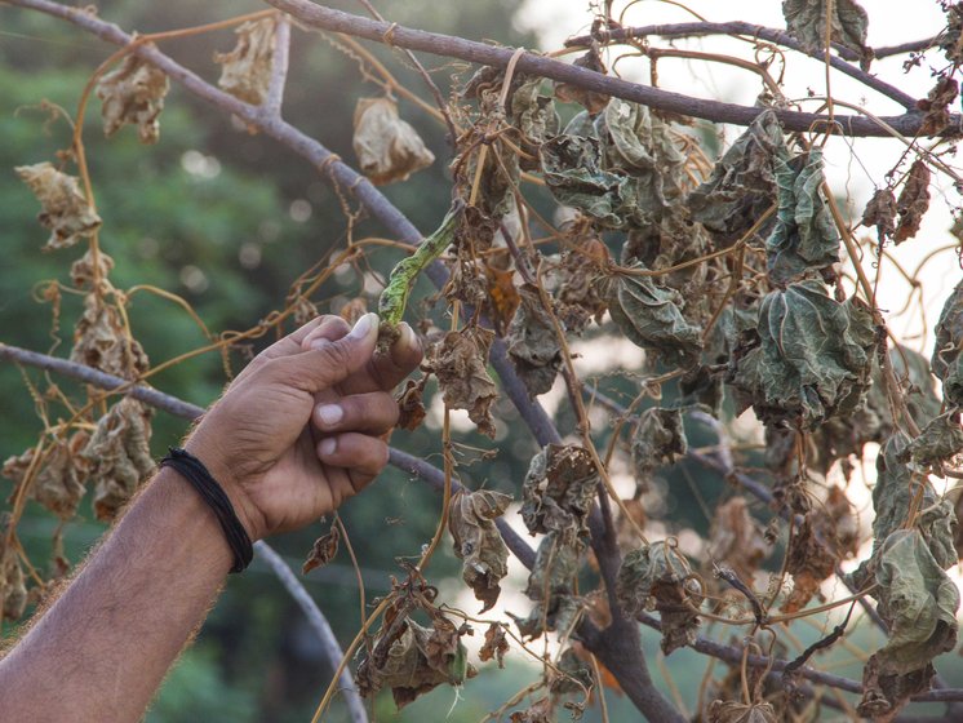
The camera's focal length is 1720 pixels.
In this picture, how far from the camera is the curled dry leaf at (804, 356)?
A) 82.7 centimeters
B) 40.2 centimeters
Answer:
A
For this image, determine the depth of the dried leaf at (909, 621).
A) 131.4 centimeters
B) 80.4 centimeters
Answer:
B
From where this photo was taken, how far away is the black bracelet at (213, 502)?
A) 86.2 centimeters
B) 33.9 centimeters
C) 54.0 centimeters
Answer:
A
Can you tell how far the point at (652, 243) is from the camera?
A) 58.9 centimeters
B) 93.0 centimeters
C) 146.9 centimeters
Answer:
B
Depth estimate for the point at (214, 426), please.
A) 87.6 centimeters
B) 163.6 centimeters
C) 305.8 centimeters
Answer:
A
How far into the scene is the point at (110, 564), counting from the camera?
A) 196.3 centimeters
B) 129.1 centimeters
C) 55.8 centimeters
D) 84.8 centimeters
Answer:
D
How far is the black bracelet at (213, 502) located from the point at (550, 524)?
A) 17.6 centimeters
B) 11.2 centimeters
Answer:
A
